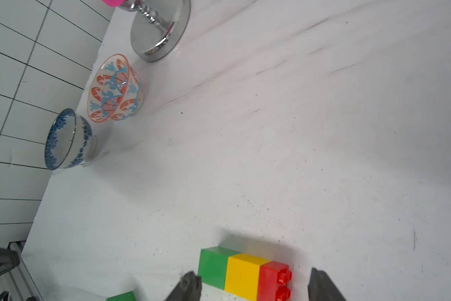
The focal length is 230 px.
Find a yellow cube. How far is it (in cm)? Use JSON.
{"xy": [242, 275], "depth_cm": 23.5}
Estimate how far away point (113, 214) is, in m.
0.414
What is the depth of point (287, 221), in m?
0.256
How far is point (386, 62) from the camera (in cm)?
24.2
